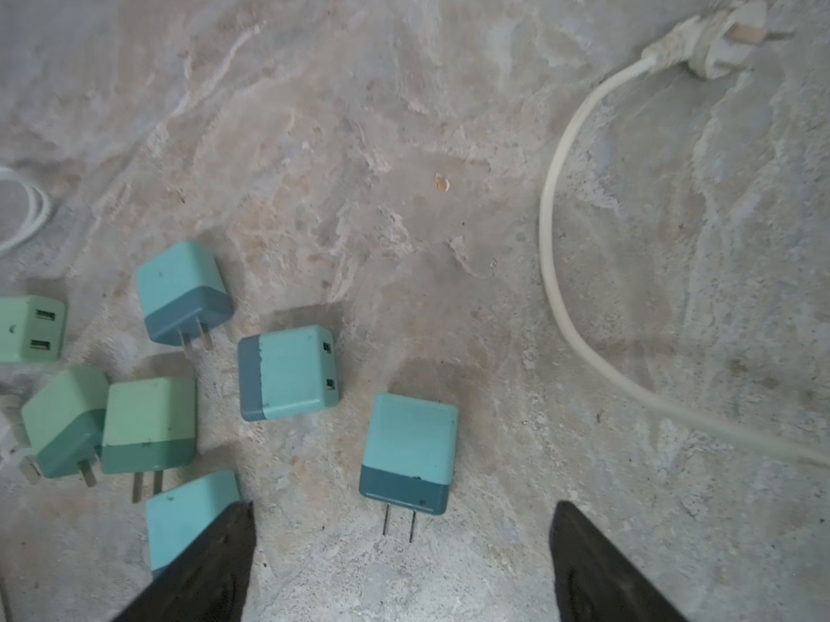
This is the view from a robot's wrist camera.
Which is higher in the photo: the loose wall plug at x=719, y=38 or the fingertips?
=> The loose wall plug at x=719, y=38
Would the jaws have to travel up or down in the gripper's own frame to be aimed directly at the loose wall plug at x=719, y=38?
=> Up
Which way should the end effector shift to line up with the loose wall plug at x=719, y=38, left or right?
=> Right
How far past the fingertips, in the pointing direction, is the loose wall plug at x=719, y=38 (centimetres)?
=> 15.5 cm
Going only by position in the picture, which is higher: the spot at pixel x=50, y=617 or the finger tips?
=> The finger tips
